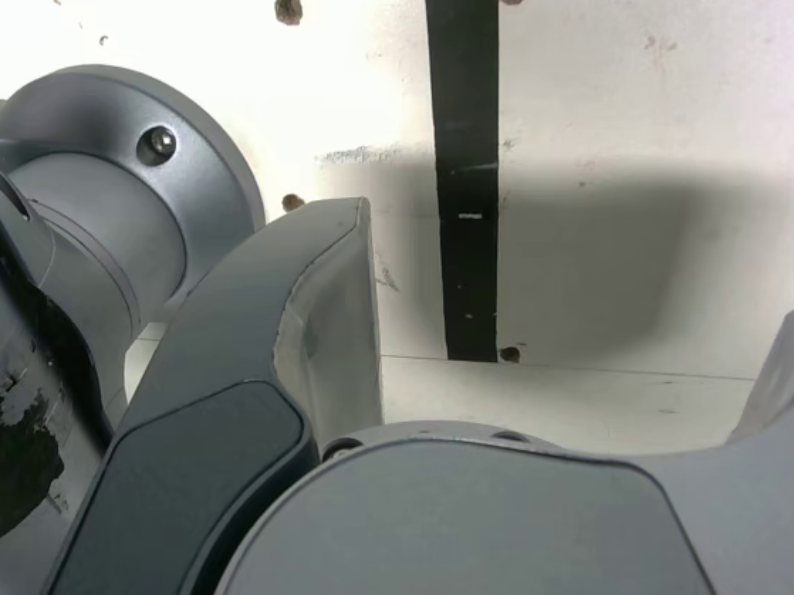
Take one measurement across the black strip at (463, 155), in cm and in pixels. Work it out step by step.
Actual size ≈ 1.9 cm
Edge pixels: (436, 155), (497, 155)
Apparent size = 497 - 436 = 61 px
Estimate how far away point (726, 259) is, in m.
0.18
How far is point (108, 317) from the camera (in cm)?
15.4
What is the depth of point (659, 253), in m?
0.18
